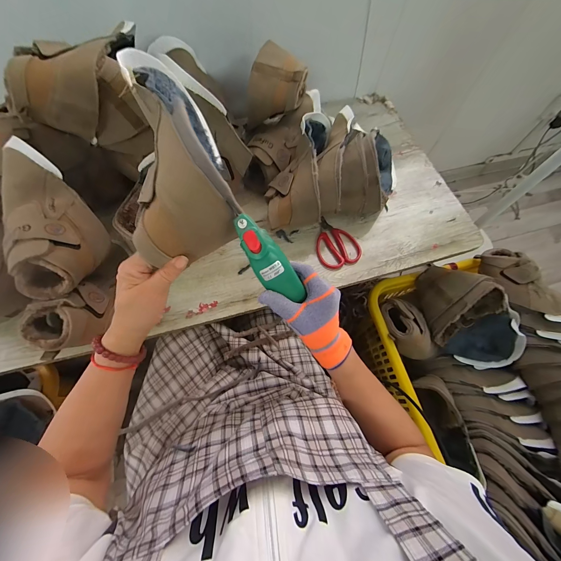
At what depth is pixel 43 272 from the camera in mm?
436

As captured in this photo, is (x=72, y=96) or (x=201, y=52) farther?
(x=201, y=52)

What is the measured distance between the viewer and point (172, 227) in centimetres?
27.1

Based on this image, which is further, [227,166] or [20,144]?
[227,166]

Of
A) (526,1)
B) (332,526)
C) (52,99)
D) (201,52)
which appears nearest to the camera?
(332,526)

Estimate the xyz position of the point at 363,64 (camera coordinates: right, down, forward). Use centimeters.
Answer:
(25.1, -65.2, 79.5)

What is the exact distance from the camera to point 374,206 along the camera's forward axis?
61.6 cm

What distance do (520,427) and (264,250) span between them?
2.862 ft

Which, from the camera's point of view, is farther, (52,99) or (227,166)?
(227,166)

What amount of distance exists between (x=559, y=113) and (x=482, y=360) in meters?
1.343

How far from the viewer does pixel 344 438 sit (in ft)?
0.939

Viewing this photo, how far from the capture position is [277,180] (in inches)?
22.49

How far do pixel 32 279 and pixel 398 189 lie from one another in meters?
0.815

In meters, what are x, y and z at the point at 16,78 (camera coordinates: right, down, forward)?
(-0.374, -0.286, 0.373)

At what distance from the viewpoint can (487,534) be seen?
200 mm

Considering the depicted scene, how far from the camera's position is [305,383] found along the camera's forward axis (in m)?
0.516

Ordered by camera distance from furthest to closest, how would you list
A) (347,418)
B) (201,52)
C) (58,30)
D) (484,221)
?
(484,221), (201,52), (58,30), (347,418)

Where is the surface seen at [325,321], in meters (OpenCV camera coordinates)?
(0.055, 0.051, 0.328)

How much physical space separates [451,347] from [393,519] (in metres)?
0.672

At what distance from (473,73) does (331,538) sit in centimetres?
141.9

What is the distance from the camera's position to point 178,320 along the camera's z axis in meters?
0.538

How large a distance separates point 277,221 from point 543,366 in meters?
0.753

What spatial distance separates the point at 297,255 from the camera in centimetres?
61.1
